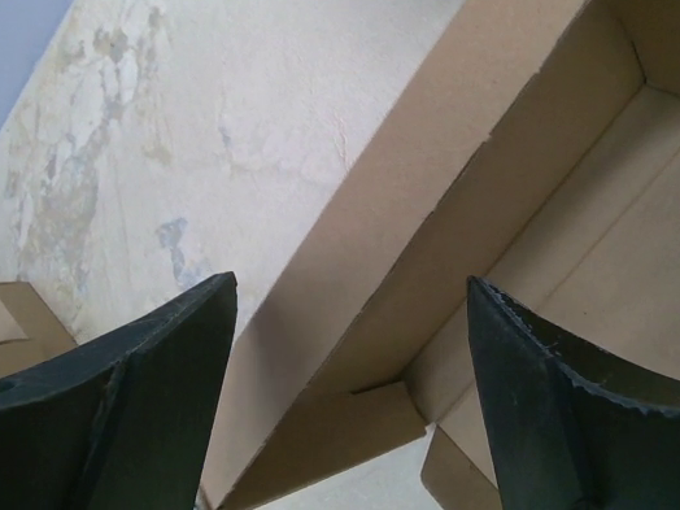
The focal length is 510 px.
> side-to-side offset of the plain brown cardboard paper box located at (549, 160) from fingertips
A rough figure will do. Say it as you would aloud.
Right: three inches.
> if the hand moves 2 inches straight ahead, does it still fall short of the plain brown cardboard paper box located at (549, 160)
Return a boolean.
True
